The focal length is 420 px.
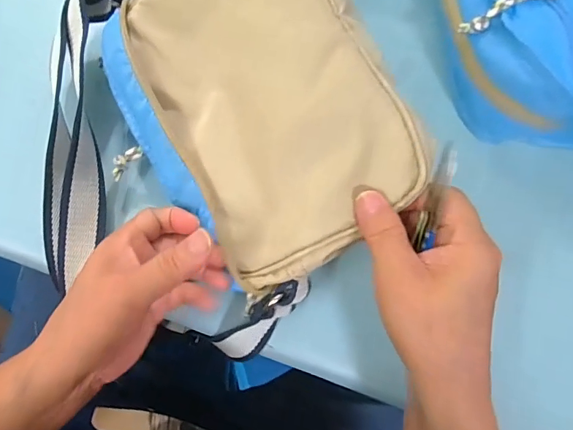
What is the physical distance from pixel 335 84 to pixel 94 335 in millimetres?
191

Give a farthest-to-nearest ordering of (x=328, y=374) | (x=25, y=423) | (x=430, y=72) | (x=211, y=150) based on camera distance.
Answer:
(x=430, y=72), (x=328, y=374), (x=211, y=150), (x=25, y=423)

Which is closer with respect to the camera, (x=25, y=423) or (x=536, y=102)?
(x=25, y=423)

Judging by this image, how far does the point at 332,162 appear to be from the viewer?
0.820ft

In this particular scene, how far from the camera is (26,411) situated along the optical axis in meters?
0.203

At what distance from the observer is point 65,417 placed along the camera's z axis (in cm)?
22.6

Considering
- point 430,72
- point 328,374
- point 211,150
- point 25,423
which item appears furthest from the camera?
point 430,72

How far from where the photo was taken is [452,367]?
22.3 centimetres

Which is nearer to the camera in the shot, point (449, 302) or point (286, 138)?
point (449, 302)

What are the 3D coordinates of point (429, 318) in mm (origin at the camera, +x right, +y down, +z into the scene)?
(67, 50, 225)

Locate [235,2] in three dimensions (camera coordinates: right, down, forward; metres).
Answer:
(-0.033, -0.136, 0.257)

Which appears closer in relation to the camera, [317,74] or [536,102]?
[317,74]

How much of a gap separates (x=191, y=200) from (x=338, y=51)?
0.429 feet

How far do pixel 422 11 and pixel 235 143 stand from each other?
0.769 ft

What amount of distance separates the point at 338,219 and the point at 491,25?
20.5cm

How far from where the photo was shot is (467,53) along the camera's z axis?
1.129ft

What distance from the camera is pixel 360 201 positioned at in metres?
0.248

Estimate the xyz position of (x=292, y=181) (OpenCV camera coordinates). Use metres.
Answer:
(0.002, -0.021, 0.259)

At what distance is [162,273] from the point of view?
0.216m

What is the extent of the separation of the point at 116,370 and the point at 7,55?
50.8cm

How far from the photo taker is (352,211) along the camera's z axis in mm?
254

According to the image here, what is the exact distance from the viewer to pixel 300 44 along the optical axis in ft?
0.821

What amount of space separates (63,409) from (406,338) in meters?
0.188
